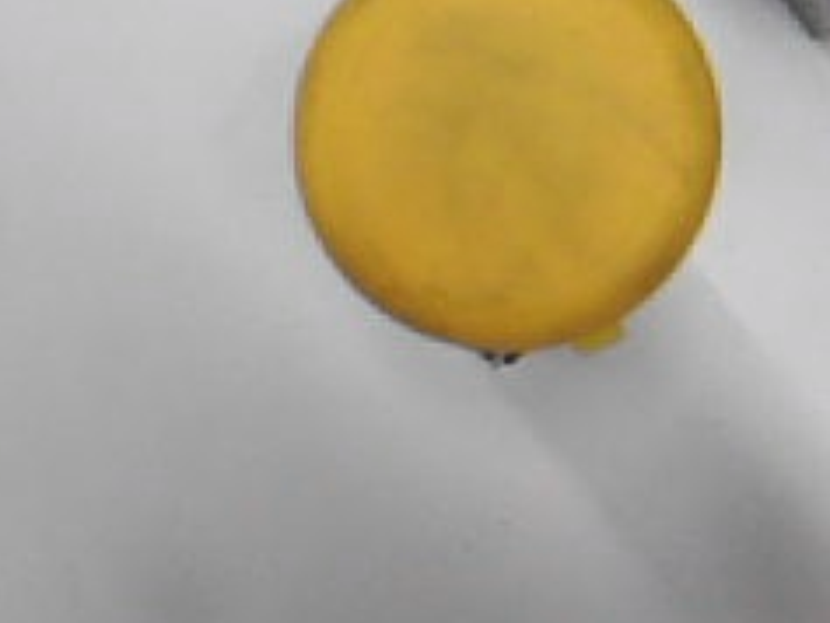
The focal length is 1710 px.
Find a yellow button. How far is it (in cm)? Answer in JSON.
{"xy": [506, 124], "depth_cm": 15.0}
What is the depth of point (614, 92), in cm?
15.0
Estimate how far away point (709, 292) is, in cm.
22.3
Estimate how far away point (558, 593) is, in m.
0.219
